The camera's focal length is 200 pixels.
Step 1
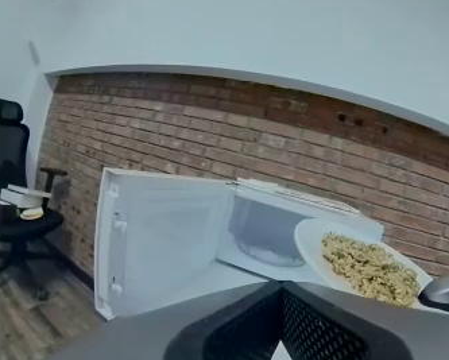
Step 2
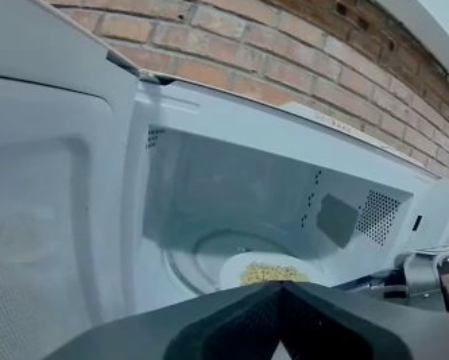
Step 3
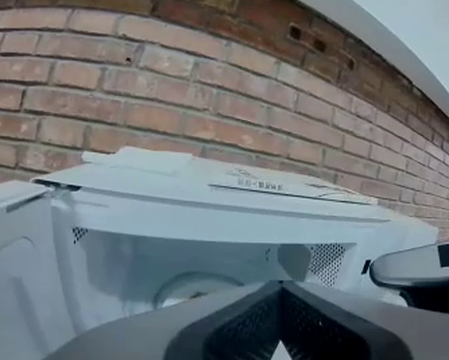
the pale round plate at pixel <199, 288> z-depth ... 35.1 centimeters
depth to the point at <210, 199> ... 16.1 centimeters
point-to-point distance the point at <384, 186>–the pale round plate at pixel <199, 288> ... 67.1 centimeters
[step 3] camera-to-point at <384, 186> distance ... 57.0 centimeters
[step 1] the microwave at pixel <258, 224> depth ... 82.0 centimeters
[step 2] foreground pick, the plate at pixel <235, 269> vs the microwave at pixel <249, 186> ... The plate
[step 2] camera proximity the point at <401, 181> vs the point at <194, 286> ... The point at <401, 181>
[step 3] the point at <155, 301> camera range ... 30.8 centimeters
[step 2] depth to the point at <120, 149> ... 12.1 centimeters
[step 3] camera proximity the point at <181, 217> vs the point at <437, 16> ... The point at <181, 217>
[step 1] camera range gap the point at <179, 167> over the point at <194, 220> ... 54.0 centimeters
